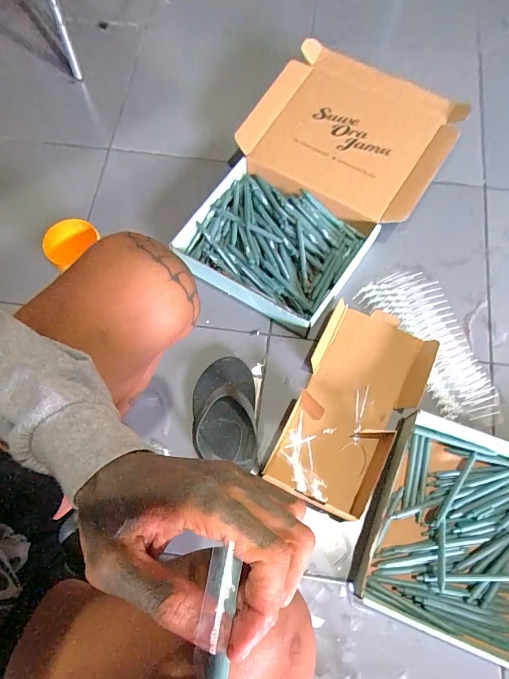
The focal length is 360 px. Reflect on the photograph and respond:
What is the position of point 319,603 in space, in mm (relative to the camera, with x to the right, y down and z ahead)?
(99, 400, 459)

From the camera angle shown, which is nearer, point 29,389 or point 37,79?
point 29,389

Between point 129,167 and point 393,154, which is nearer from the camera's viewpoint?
point 393,154

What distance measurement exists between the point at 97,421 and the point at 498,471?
23.84 inches

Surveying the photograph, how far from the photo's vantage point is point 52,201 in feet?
3.464

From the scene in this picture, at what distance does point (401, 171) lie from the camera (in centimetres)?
75.3

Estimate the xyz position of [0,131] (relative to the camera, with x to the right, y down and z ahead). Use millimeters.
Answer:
(-630, -477, 1037)

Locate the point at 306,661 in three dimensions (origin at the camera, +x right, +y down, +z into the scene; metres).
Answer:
(0.030, 0.183, 0.165)

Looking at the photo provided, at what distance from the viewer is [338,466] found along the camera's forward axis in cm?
56.2

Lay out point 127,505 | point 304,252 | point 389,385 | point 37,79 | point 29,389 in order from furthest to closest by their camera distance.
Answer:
point 37,79 > point 304,252 > point 389,385 > point 29,389 > point 127,505

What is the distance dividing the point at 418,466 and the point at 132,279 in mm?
517

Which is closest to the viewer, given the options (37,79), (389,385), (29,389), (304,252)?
(29,389)

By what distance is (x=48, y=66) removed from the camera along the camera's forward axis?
103.5 cm

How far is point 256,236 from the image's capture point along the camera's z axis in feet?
2.454

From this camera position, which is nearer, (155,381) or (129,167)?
(155,381)

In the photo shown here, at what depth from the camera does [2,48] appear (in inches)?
43.10

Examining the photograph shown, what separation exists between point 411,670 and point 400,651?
3.1 cm

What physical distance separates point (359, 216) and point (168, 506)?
699mm

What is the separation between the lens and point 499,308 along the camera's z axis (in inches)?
27.07

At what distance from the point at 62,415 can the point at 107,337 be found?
0.093m

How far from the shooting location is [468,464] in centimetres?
54.2

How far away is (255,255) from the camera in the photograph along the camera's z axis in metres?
0.717

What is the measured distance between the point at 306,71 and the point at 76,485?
0.871m
